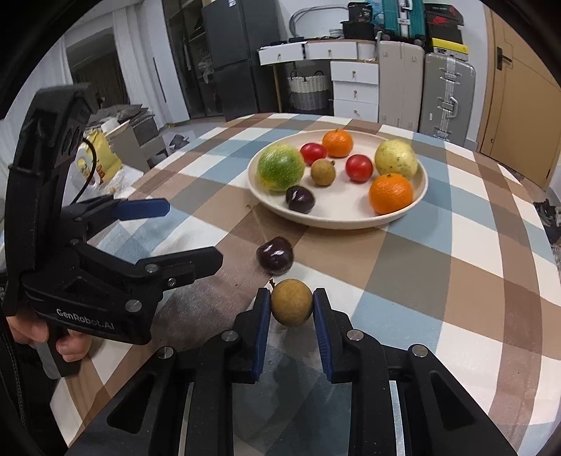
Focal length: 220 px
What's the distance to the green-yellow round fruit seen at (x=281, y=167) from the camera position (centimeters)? 20.8 centimeters
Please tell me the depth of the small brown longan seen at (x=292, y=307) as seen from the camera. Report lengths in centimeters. 11.1 centimeters
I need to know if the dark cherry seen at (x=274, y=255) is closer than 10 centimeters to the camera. no
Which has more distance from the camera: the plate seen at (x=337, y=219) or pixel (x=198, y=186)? pixel (x=198, y=186)
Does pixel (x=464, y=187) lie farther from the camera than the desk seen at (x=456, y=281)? yes
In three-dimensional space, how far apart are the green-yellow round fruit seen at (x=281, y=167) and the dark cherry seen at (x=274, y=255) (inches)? 3.8 inches
